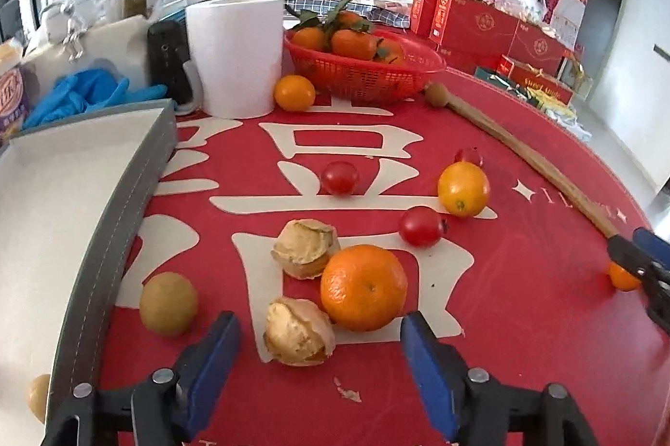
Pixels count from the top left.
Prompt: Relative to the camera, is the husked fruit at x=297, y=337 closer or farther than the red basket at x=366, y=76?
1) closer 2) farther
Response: 1)

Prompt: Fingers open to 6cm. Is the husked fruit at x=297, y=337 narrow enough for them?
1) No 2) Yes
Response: 2)

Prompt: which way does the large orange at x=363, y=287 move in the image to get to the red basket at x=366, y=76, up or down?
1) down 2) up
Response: 2)

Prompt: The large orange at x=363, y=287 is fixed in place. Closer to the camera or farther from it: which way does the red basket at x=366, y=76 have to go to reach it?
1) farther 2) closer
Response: 2)

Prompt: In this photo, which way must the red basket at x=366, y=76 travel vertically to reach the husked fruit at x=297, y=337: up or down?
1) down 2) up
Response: 1)

